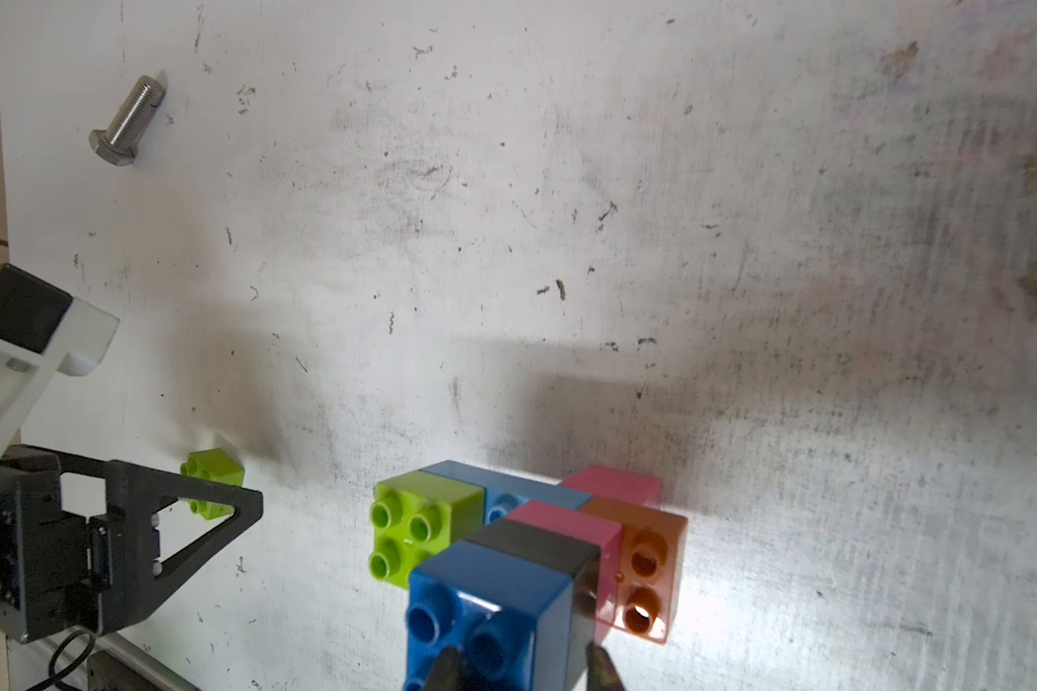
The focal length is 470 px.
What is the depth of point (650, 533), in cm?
14.2
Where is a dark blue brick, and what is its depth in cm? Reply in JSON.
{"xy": [497, 598], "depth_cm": 9.5}
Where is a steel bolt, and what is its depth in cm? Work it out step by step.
Location: (128, 120)
Edge pixels: (105, 161), (145, 75)
Span in the image = sqrt((145 - 105)^2 + (161 - 75)^2) = 95 px
Real span: about 6.6 cm
Distance = focal length * real span / span in the image = 470 * 6.6 / 95 = 32.7 cm
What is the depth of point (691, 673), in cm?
19.2
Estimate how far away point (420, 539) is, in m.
0.16
